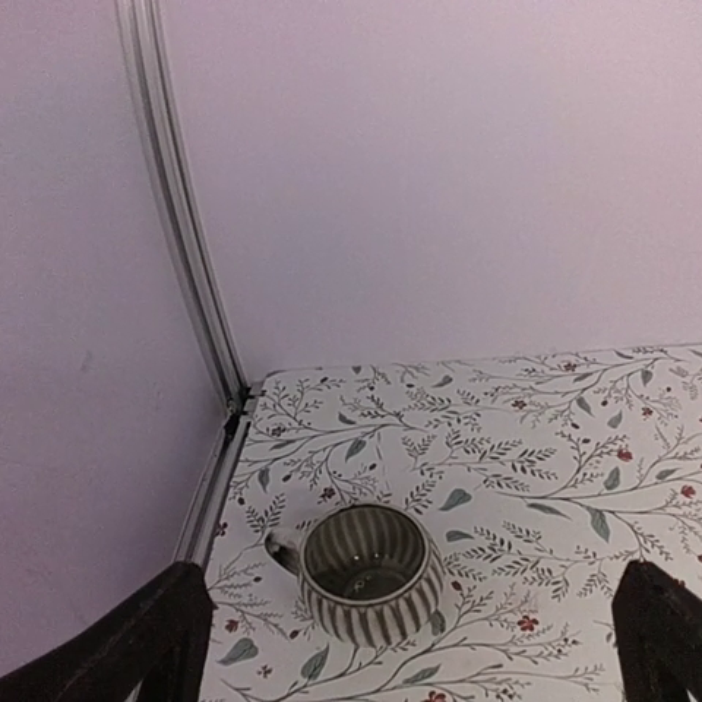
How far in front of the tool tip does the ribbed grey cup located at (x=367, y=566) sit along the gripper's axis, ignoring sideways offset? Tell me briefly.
Around 186 mm to go.
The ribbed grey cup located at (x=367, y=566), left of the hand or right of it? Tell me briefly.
Left, I think.
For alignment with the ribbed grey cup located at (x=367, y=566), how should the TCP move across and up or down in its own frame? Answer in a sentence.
It's 34 mm to the left and 220 mm down in the gripper's frame.
